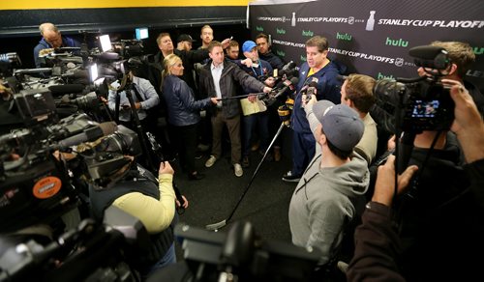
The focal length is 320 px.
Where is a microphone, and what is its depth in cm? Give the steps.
Pixel: (89, 134)
Edges: (59, 146), (116, 125)
Size in the image = √((116 − 59)² + (146 − 125)²) = 61 px
Actual size ≈ 21.2 cm
Depth = focal length × actual size ÷ size in the image = 320 × 21.2 ÷ 61 = 111.2 cm
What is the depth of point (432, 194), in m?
1.138
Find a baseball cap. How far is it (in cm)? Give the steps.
Pixel: (339, 124)
Edges: (317, 101), (357, 143)
Size in the image = √((357 − 317)² + (143 − 101)²) = 58 px
Actual size ≈ 22.3 cm
Depth = focal length × actual size ÷ size in the image = 320 × 22.3 ÷ 58 = 123.0 cm
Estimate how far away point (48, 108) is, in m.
1.090
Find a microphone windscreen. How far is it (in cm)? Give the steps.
Pixel: (425, 52)
Edges: (408, 52), (444, 49)
Size in the image = √((444 − 408)² + (52 − 49)²) = 36 px
Actual size ≈ 11.0 cm
Depth = focal length × actual size ÷ size in the image = 320 × 11.0 ÷ 36 = 97.8 cm
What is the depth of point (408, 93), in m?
1.021
